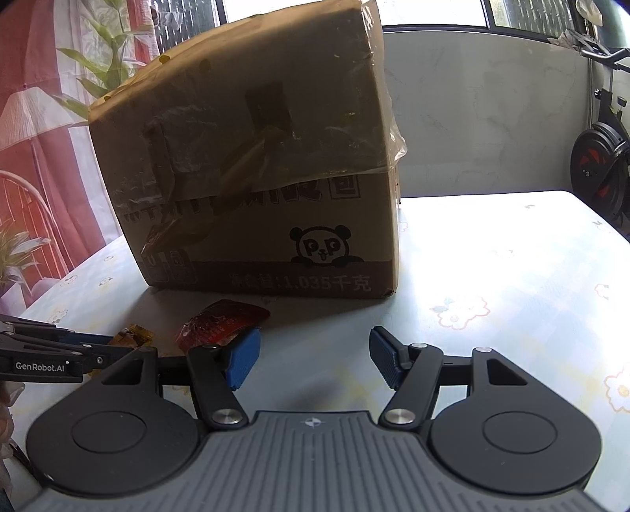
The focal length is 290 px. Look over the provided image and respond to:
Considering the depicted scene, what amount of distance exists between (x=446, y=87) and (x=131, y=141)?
1444mm

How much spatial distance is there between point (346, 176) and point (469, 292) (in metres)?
0.134

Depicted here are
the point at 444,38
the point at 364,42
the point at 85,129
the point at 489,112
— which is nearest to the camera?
the point at 364,42

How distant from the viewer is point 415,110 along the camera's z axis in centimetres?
124.6

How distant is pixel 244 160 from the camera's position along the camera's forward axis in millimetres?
167

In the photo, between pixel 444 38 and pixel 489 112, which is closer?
pixel 444 38

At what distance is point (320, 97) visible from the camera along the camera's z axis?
160 mm

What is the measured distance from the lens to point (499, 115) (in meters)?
1.159

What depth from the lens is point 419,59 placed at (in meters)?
1.103

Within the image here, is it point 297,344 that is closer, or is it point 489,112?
point 297,344

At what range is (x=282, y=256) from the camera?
0.772 feet

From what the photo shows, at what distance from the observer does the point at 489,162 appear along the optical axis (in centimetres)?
130.1

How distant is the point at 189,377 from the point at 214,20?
193.3cm

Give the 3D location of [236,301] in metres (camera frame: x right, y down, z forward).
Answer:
(-0.071, 0.038, 0.264)

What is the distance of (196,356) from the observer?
0.085 metres

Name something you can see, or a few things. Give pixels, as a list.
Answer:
- exercise bike (602,157)

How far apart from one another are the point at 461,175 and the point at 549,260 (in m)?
1.357

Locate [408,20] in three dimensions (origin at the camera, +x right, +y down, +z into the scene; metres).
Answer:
(0.503, -1.264, 1.104)
